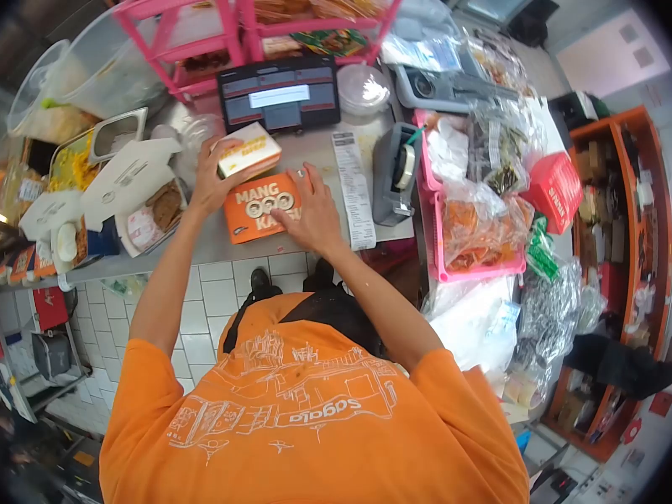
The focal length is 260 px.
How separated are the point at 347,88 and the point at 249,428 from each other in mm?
625

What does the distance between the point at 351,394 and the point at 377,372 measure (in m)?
0.046

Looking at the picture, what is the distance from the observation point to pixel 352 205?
1.749ft

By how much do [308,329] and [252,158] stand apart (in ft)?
0.984

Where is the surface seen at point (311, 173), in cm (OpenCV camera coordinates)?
(-4.5, -14.6, 46.7)

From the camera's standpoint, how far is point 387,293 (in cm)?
38.7

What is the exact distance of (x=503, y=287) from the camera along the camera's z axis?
569 millimetres

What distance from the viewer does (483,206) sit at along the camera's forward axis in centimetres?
50.6

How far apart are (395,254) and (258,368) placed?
1035 millimetres

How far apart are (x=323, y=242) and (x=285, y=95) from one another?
1.048 feet

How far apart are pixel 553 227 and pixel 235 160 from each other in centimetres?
83.0

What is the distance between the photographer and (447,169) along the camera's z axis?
0.528 m

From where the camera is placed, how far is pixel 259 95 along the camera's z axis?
43.9 cm

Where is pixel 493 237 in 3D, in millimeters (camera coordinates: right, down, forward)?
(354, -32, 501)

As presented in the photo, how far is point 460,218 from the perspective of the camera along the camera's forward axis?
1.643 ft

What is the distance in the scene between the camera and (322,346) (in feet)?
1.191

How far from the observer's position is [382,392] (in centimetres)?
25.9

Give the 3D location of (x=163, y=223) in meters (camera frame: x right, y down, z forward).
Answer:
(-0.366, -0.061, 0.458)
